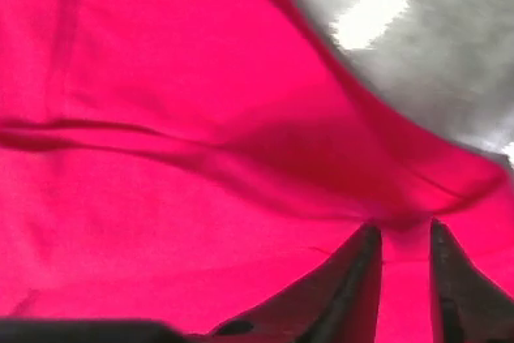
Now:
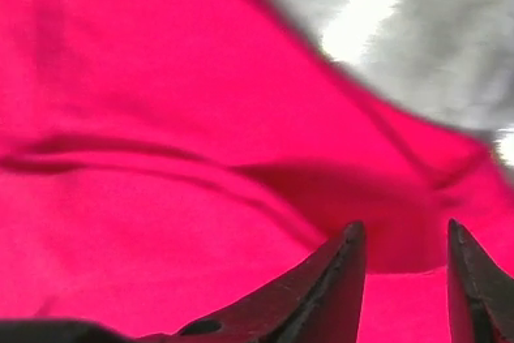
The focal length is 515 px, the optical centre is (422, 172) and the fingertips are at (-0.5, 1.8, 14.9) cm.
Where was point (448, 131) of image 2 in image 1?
[470, 154]
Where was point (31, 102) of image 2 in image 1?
[43, 86]
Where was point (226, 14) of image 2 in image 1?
[250, 16]
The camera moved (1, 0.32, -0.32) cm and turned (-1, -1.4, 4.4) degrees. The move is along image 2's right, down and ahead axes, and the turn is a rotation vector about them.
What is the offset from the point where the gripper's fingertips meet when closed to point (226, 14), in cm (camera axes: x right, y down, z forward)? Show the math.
Same point in image 1: (250, 16)
Lens distortion: small
With the camera's turn undone = (250, 16) rotated by (1, 1.4, -4.4) degrees = (251, 21)
Disparity in x = 251 - 226 = 25 px
Pixels from centre = 251 - 422 = -171 px
Depth = (focal length * move right - pixels from centre * move ahead) / disparity = (515 * 1 - (-171) * (-0.32)) / 25 = (515 - 54.72) / 25 = 460.28 / 25 = 18.4 cm
Right of the camera = (x - centre x) * depth / focal length = (226 - 422) * 18.4 / 515 = -7.0 cm
Down from the camera = (y - centre y) * depth / focal length = (14 - 172) * 18.4 / 515 = -5.6 cm
From the fingertips = (right, down, depth) - fingertips = (-7.0, -5.6, 18.4) - (-0.5, 1.8, 14.9) = (-6.5, -7.4, 3.5) cm
Between the fingers? no
